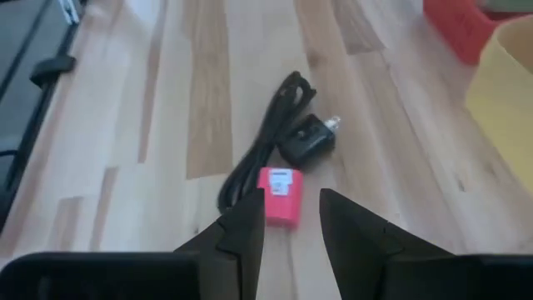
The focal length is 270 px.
In this photo, is the gripper on the left or the right side of the yellow bin at pixel (500, 92)? -> left
Horizontal direction for moving the yellow bin at pixel (500, 92) to the red-pink charger plug at pixel (280, 180)? (left/right) -> left
To drag the yellow bin at pixel (500, 92) across to the red-pink charger plug at pixel (280, 180), does it go up or down in the image? -> down
